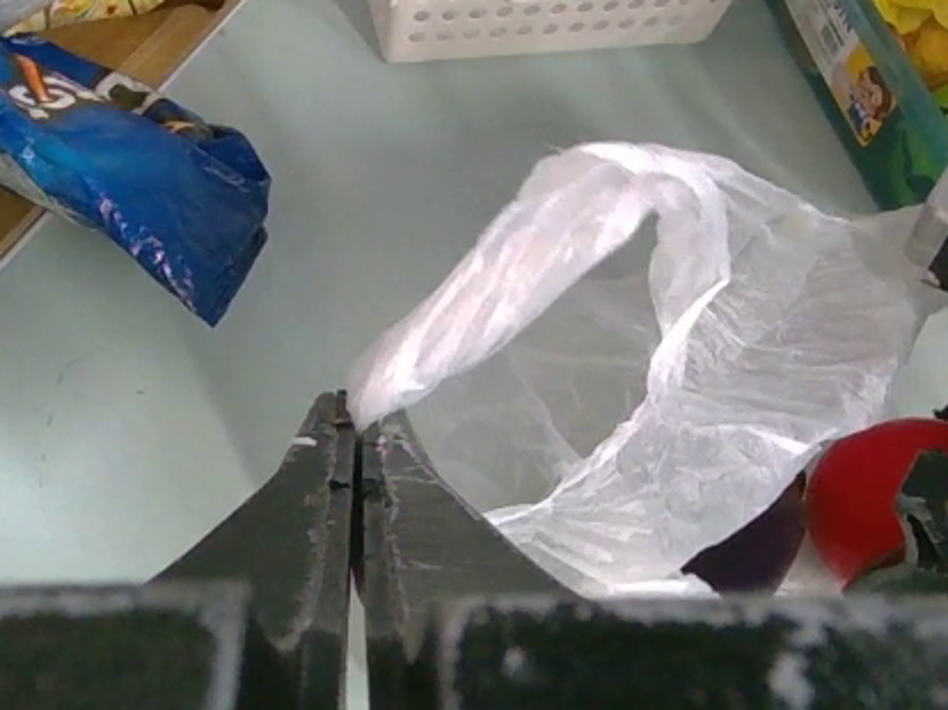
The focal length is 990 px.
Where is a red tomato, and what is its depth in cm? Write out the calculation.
Position in the image: (862, 466)
Edges: (827, 561), (910, 419)
Span in pixels = √((910 - 827)² + (561 - 419)²) = 164 px
Real span ≈ 6.6 cm
Distance from the camera = focal length × real span / span in pixels = 990 × 6.6 / 164 = 39.8 cm
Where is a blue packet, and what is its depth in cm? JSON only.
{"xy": [53, 122], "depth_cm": 36.5}
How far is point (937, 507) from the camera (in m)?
0.27
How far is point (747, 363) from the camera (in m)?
0.23
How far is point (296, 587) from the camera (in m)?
0.08
